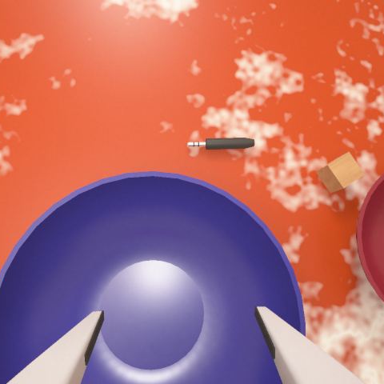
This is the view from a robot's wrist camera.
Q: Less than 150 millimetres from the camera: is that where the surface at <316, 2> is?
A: no
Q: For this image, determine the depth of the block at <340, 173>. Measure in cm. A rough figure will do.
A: Somewhere near 25 centimetres.
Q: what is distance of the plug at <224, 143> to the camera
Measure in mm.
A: 260 millimetres.
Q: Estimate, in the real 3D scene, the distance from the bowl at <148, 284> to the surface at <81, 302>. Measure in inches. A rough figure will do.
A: ~2 inches
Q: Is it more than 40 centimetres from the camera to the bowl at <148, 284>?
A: no
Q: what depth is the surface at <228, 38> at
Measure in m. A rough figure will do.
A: Close to 0.29 metres.
